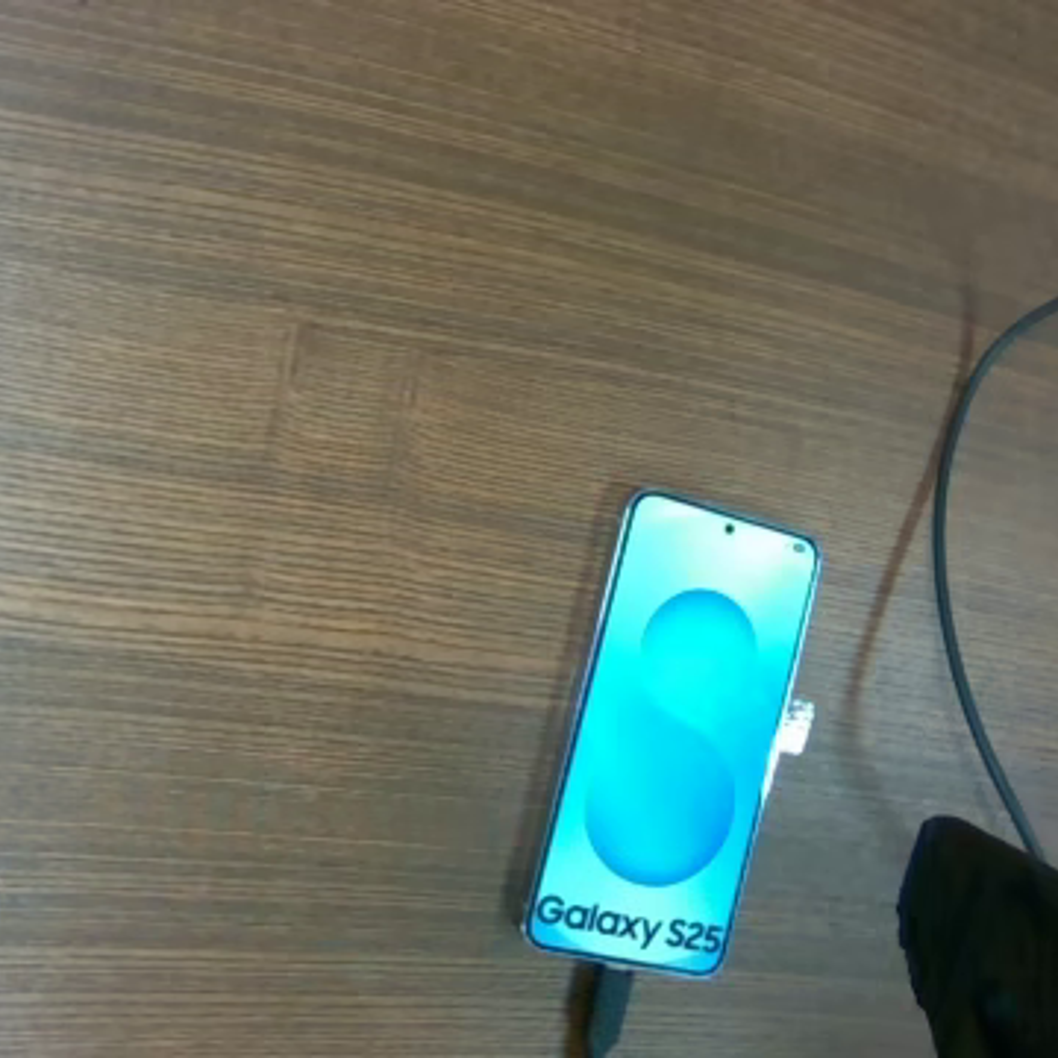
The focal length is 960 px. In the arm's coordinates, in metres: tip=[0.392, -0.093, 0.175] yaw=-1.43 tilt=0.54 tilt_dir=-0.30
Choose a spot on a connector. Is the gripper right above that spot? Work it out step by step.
Connector: pixel (601, 1012)
Where the gripper would land: (289, 663)
Offset right in the image ~ 0.099 m
Offset up in the image ~ -0.112 m
Image right, in the arm's axes = (cos(yaw), sin(yaw)) = (cos(-1.43), sin(-1.43)) = (0.140, -0.990)
Image up, in the arm's axes = (-sin(yaw), cos(yaw)) = (0.990, 0.140)
Move = offset right * image right + offset up * image up = 0.099 * (0.140, -0.990) + (-0.112) * (0.990, 0.140) = (-0.097, -0.114) m
Target = tip + move = (0.392, -0.093) + (-0.097, -0.114) = (0.295, -0.207) m
Length of the move = sqrt((-0.097)**2 + (-0.114)**2) = 0.150 m
Lined up (within 0.02 m)? 0.150 >= 0.02, so no
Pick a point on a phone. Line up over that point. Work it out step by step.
Phone: pixel (671, 733)
Where the gripper would land: (289, 663)
Offset right in the image ~ 0.119 m
Offset up in the image ~ -0.024 m
Image right, in the arm's axes = (cos(yaw), sin(yaw)) = (cos(-1.43), sin(-1.43)) = (0.140, -0.990)
Image up, in the arm's axes = (-sin(yaw), cos(yaw)) = (0.990, 0.140)
Move = offset right * image right + offset up * image up = 0.119 * (0.140, -0.990) + (-0.024) * (0.990, 0.140) = (-0.007, -0.121) m
Target = tip + move = (0.392, -0.093) + (-0.007, -0.121) = (0.385, -0.214) m
Length of the move = sqrt((-0.007)**2 + (-0.121)**2) = 0.121 m
Lined up before moving (within 0.02 m)? 0.121 >= 0.02, so no
